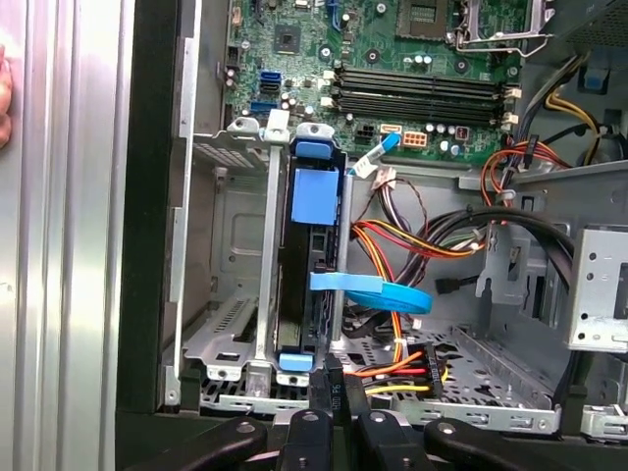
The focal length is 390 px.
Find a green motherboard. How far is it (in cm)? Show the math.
Pixel: (347, 58)
Edge pixels: (226, 65), (505, 85)
Apparent size = √((505 - 226)² + (85 - 65)²) = 280 px
True size ≈ 22.3 cm
Depth = focal length · true size / apparent size = 390 · 22.3 / 280 = 31.1 cm
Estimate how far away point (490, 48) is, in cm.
31.4
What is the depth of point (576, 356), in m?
0.209
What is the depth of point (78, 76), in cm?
33.5
